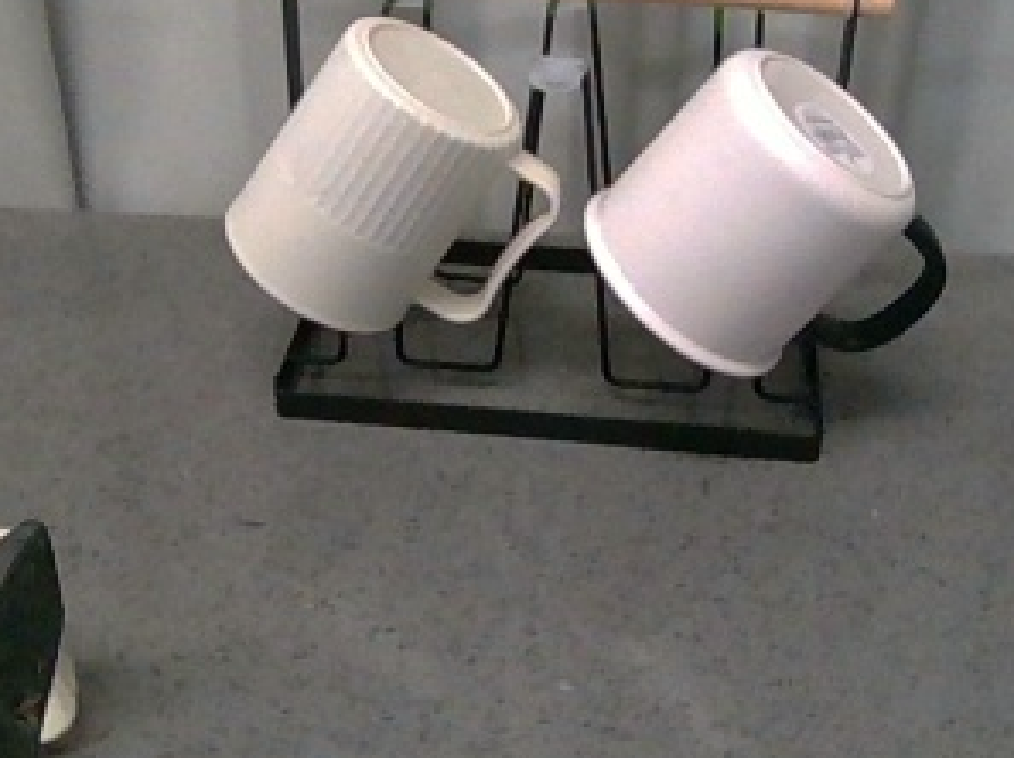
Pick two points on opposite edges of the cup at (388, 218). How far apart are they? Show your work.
Actual size ≈ 11.5 cm
Endpoints: (318, 323), (485, 73)
Size in the image = √((485 − 318)² + (323 − 73)²) = 301 px
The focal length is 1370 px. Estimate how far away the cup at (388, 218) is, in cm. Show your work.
Distance from the camera = focal length × actual size ÷ size in the image = 1370 × 11.5 ÷ 301 = 52.3 cm
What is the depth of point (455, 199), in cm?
50.0
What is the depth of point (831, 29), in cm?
53.4
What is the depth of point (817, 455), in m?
0.543
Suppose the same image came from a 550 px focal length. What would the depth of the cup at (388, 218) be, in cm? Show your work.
Distance from the camera = focal length × actual size ÷ size in the image = 550 × 11.5 ÷ 301 = 21.0 cm
